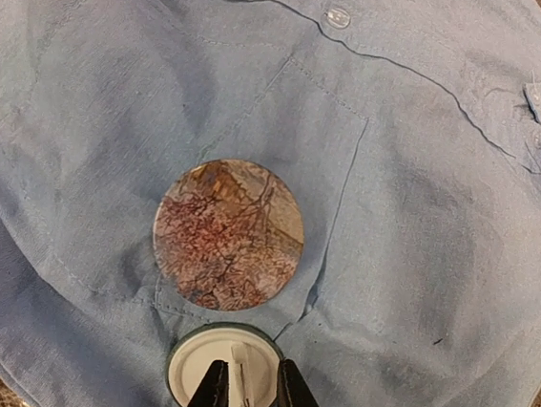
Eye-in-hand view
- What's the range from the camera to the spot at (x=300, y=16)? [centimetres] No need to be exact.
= 13
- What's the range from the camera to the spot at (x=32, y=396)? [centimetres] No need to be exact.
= 7
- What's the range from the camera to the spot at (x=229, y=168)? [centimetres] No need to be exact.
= 9
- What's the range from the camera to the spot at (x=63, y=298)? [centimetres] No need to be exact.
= 9
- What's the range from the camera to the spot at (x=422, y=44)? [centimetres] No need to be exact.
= 14
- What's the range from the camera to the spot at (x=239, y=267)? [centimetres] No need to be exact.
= 9
